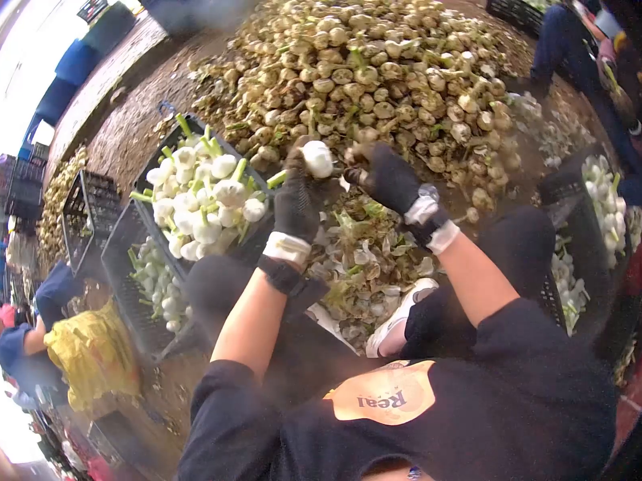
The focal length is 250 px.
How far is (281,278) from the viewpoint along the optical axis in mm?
314

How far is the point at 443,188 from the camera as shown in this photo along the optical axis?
66.9 cm

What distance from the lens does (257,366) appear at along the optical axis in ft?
0.996

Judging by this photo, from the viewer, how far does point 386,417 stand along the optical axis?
0.201 meters

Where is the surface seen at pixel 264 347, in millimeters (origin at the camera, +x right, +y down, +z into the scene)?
(-76, 149, 311)

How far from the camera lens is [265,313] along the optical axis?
0.308 metres

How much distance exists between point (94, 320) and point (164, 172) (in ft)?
2.354

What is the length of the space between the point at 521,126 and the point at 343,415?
98.6 cm

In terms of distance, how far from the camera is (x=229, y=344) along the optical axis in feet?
0.974

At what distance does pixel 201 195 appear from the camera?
508mm

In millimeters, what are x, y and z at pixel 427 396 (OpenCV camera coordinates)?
(114, 162, 203)

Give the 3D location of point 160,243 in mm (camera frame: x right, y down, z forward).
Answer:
(-418, 10, 548)

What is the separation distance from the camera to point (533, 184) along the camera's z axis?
0.600 m

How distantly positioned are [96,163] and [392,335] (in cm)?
186.1

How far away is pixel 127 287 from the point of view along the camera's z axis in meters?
0.821
